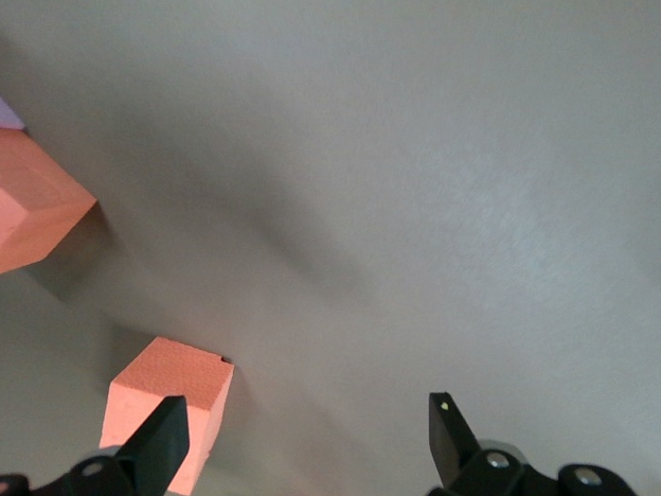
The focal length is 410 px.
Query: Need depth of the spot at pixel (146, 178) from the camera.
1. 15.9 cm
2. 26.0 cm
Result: 2
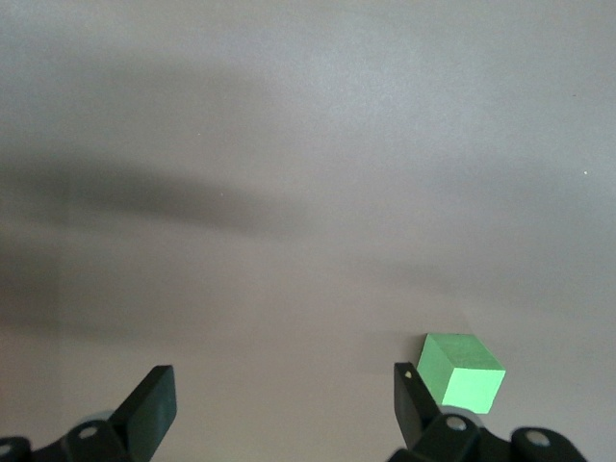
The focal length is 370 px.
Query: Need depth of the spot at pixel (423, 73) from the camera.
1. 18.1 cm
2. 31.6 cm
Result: 2
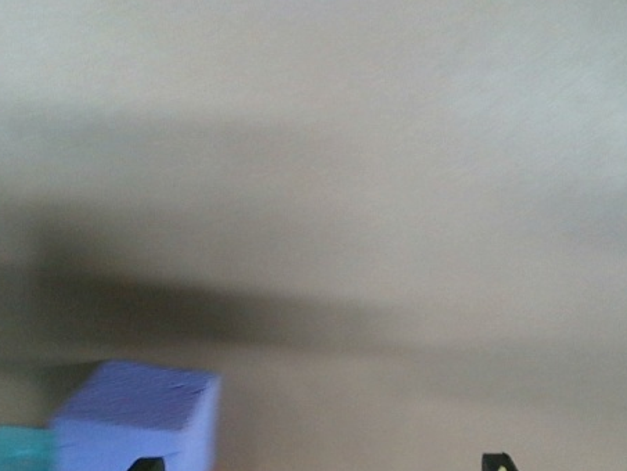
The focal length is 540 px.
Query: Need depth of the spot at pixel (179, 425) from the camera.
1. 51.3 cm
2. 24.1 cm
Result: 2
